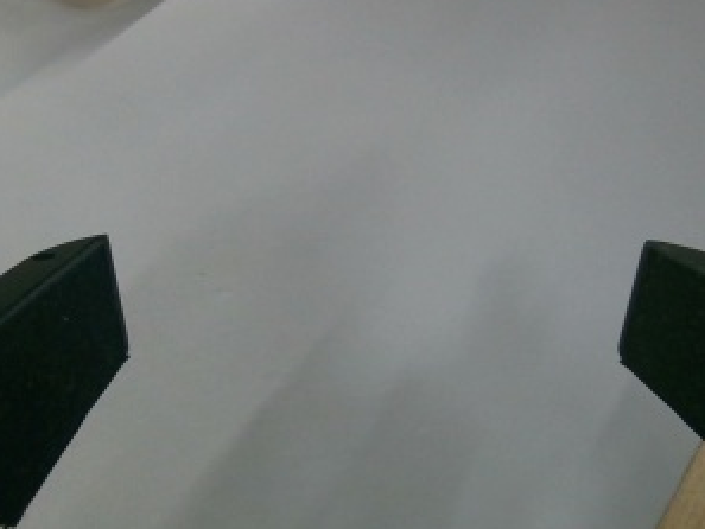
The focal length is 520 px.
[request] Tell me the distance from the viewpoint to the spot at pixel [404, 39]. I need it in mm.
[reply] About 205mm.
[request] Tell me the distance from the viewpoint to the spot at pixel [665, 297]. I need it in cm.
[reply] About 8.0cm.
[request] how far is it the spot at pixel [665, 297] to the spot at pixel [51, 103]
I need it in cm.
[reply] About 22.2cm.
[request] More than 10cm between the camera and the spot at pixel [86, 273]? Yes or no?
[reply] No.
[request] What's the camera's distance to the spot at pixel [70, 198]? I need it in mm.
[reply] About 178mm.
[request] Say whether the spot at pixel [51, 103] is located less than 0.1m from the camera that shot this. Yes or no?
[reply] No.
